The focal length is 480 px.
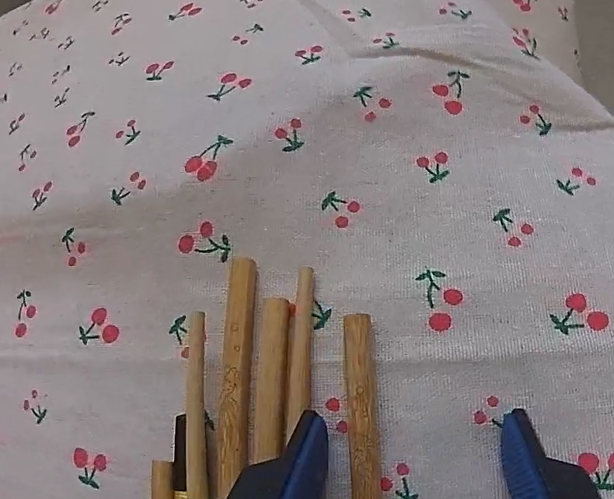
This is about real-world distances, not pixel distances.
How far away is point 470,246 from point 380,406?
0.173ft

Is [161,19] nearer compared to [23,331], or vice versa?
[23,331]

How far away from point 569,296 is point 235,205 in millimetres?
104

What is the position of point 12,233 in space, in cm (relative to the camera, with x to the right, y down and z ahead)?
(-12.2, -1.0, 17.0)

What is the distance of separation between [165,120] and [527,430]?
0.512ft

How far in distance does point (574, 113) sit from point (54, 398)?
207mm

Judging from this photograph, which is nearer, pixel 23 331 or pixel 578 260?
pixel 578 260

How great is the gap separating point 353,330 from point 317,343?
1.1 cm

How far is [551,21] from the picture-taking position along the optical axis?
0.225 metres

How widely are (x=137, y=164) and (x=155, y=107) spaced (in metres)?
0.027

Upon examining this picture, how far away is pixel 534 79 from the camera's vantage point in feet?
0.503

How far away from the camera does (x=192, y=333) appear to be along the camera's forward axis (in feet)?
0.445

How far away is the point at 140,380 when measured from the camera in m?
0.136

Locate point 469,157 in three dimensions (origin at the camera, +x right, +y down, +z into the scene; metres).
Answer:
(0.051, -0.031, 0.147)

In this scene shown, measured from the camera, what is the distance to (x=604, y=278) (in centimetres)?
12.0

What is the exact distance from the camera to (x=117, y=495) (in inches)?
4.81

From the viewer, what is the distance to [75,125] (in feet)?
0.607

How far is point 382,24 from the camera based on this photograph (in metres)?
0.174

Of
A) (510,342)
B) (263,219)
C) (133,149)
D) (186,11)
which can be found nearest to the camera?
(510,342)

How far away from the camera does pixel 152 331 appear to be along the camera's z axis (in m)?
0.142

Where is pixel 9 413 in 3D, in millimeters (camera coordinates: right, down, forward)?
(-112, 53, 143)

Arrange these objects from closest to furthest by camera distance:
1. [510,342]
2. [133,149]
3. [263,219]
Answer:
1. [510,342]
2. [263,219]
3. [133,149]

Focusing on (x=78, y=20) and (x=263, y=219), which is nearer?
(x=263, y=219)
